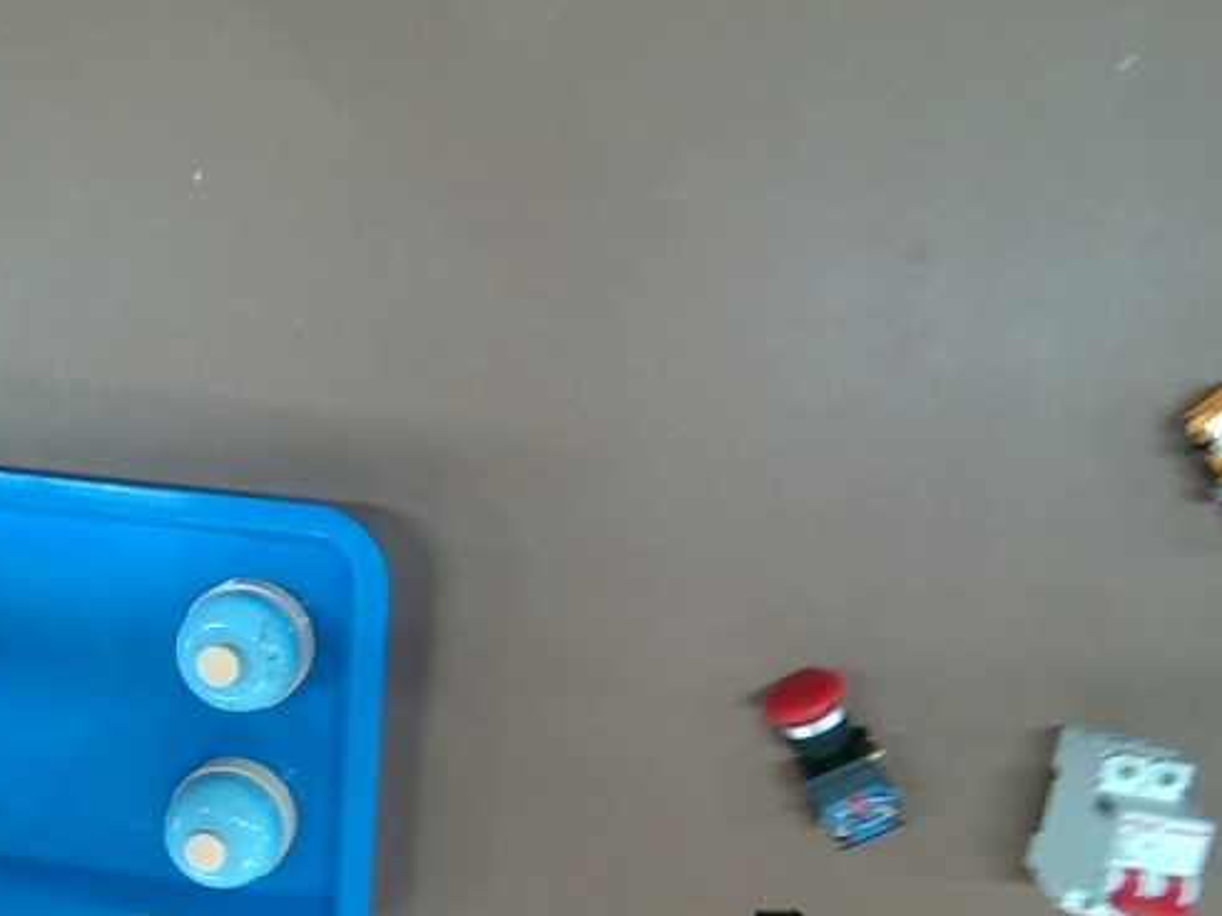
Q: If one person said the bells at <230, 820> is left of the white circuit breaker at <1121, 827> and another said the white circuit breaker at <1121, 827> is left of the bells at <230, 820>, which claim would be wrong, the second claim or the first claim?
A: the second claim
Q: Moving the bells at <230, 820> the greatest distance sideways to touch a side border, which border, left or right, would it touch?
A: right
